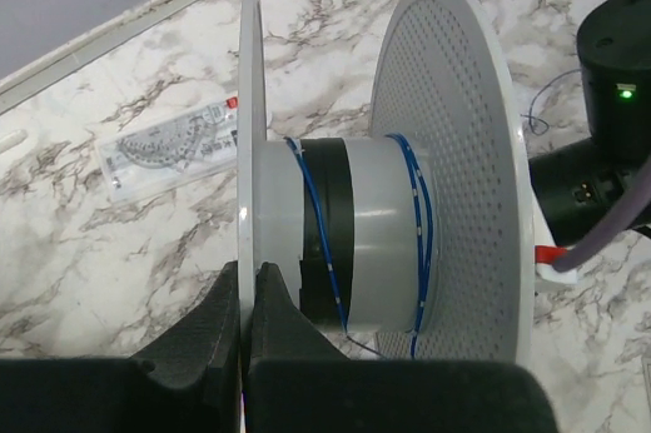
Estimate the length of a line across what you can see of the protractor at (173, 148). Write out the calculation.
True size ≈ 7.4 cm
Endpoints: (164, 121), (186, 183)
Size in pixels = sqrt((186 - 164)^2 + (183 - 121)^2) = 66 px
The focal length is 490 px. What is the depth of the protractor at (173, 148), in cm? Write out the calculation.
Depth = focal length * true size / size in pixels = 490 * 7.4 / 66 = 54.9 cm
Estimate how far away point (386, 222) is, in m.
0.17
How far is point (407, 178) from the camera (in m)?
0.17
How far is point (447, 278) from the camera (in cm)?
15.6
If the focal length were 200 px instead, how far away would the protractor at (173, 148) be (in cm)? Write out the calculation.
Depth = focal length * true size / size in pixels = 200 * 7.4 / 66 = 22.4 cm
